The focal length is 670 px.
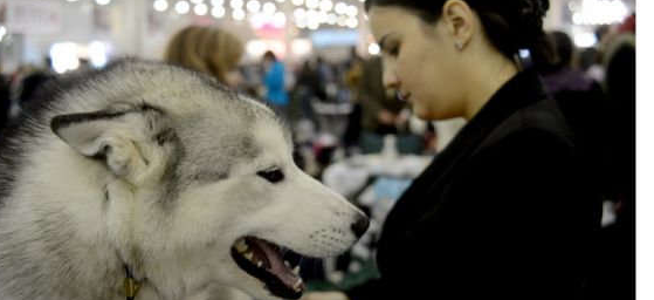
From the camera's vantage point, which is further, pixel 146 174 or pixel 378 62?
pixel 378 62

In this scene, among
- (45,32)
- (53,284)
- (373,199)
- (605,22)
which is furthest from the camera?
(373,199)

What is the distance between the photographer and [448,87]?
1356mm

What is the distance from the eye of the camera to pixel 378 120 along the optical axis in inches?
182

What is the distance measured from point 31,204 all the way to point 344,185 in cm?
290

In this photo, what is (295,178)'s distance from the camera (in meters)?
1.16

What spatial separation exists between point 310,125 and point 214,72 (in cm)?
731

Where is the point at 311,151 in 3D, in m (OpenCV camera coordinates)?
(-0.10, 0.01, 4.33)

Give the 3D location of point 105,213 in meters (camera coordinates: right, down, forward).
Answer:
(-0.30, 0.09, 0.92)

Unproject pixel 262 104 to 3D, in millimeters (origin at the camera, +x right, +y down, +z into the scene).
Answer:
(-110, -77, 1134)

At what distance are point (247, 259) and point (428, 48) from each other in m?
0.57

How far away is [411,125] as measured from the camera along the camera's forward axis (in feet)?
16.0

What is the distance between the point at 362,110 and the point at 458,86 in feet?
12.1

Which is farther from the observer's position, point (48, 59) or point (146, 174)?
point (48, 59)

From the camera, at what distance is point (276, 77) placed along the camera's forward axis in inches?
137

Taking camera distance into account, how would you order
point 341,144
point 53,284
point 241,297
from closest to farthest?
point 53,284 → point 241,297 → point 341,144

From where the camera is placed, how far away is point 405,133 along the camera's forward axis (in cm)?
480

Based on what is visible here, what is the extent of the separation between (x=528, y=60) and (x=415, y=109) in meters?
0.29

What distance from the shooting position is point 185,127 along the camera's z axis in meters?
1.02

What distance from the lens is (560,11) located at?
2.01 m

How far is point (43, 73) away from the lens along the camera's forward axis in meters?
1.23

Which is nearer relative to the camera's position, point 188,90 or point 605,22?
point 188,90

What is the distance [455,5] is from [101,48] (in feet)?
2.40
